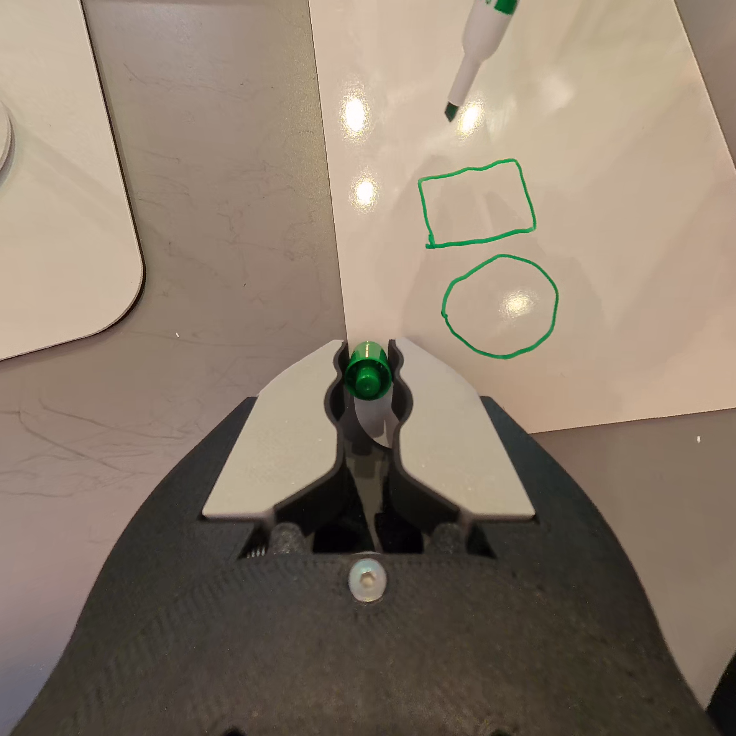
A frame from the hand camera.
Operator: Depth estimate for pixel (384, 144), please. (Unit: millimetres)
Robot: About 166 mm from the camera.
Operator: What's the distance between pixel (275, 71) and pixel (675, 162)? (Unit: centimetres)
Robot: Approximately 23.0 cm.
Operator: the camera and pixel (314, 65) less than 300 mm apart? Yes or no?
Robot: yes
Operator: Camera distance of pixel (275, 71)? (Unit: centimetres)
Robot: It's 17.1 cm away.
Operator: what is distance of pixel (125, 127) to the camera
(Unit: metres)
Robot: 0.160 m from the camera.
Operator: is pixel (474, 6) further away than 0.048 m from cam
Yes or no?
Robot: yes
